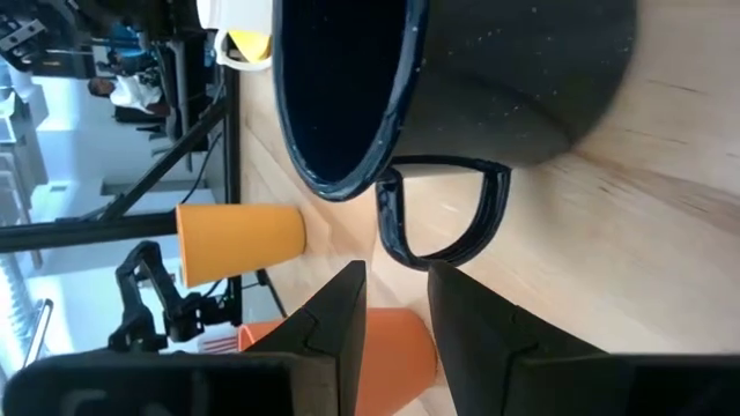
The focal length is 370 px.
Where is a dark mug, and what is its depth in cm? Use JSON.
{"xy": [430, 86], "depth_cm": 8.9}
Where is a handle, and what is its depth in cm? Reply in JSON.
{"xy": [476, 237], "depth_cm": 14.4}
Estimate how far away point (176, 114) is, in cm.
103.5
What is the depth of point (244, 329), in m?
0.205
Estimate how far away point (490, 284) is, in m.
0.182
